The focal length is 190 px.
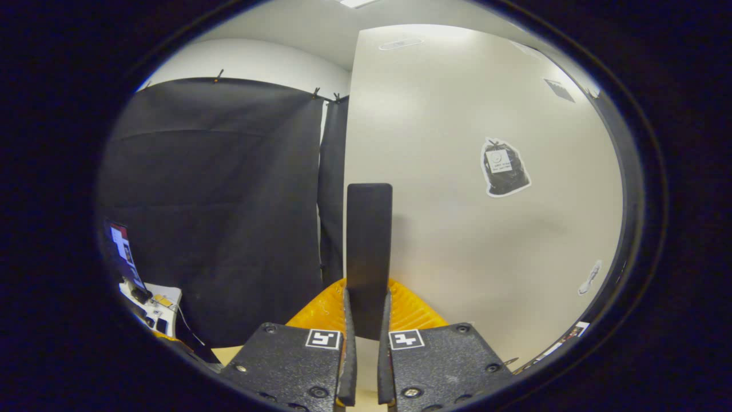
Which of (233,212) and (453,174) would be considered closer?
(453,174)

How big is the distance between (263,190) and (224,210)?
0.932 ft

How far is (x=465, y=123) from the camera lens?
0.415 ft

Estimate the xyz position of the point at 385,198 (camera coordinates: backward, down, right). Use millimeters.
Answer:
(-119, -9, 12)

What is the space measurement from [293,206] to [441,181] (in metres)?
0.825

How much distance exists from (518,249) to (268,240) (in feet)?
2.893

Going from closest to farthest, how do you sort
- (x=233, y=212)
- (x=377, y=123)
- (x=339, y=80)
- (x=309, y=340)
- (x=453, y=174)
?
1. (x=309, y=340)
2. (x=453, y=174)
3. (x=377, y=123)
4. (x=233, y=212)
5. (x=339, y=80)

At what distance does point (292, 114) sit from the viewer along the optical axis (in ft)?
2.768

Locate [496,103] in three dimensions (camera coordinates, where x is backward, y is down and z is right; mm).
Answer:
(-107, -109, 115)

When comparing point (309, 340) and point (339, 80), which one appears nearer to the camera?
point (309, 340)

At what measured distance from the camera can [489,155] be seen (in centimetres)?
11.6

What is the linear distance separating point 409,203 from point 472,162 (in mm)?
66

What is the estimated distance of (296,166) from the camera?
2.802 feet

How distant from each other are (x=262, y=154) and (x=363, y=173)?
2.920 feet

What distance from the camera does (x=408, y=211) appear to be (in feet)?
0.495

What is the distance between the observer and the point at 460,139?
0.130m

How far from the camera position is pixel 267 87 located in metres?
0.769

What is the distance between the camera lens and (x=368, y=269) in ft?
0.397

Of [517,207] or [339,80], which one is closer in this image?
[517,207]

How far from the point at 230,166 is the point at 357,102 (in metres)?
0.973

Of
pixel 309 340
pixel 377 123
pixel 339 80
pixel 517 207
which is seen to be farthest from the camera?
pixel 339 80

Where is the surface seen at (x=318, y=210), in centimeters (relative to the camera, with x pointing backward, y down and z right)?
(-96.6, 0.3, -26.7)

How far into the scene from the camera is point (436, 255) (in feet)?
0.445
